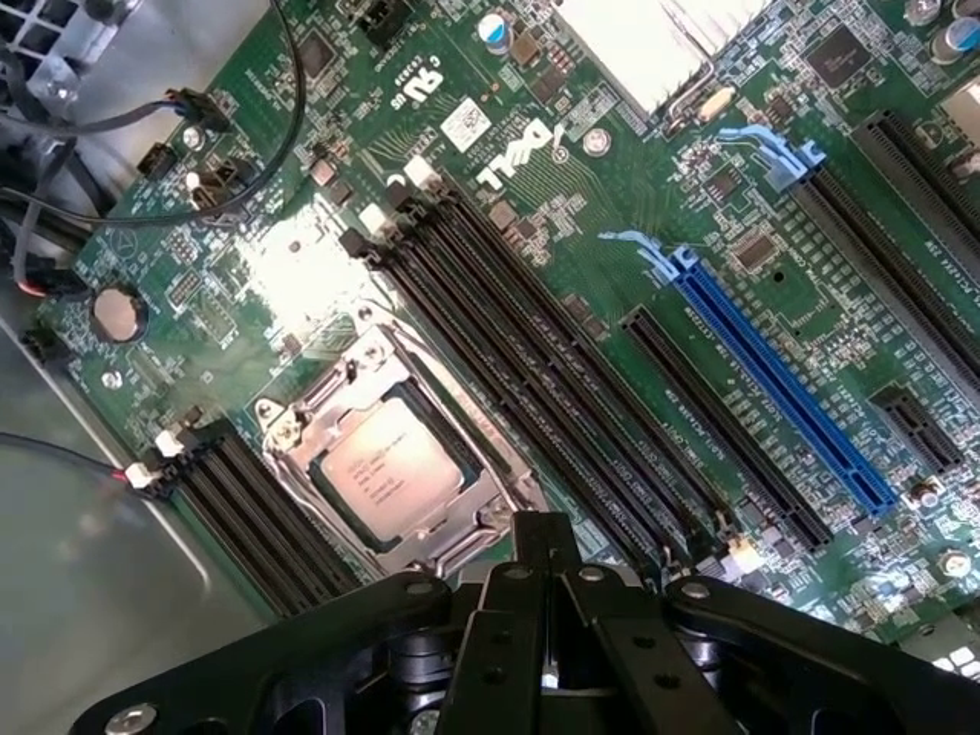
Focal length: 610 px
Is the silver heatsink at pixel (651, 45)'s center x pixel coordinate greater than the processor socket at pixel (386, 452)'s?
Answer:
Yes.
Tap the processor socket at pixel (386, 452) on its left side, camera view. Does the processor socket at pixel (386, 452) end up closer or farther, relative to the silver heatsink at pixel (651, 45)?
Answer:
Closer.
